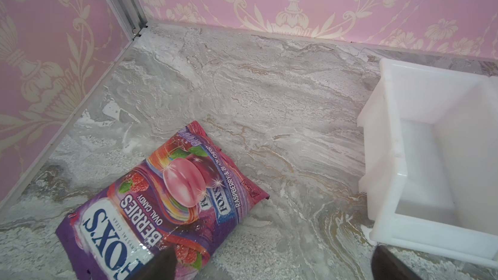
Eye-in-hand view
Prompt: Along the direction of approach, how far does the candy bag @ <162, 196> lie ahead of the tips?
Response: 0.084 metres

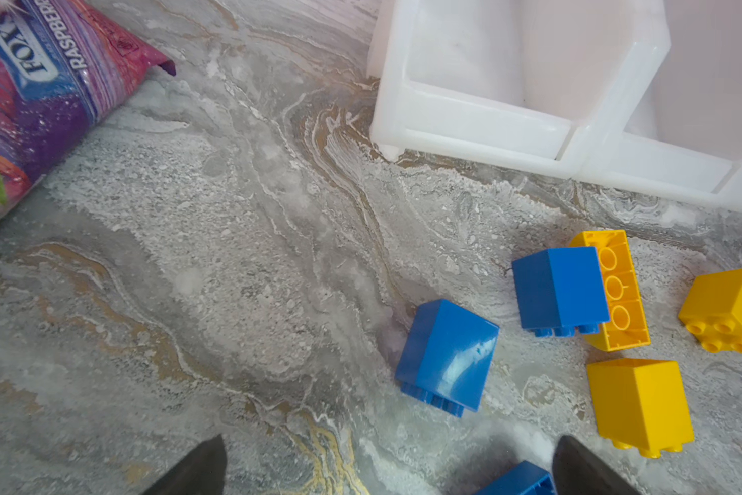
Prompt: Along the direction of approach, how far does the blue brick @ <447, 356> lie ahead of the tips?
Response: 0.055 metres

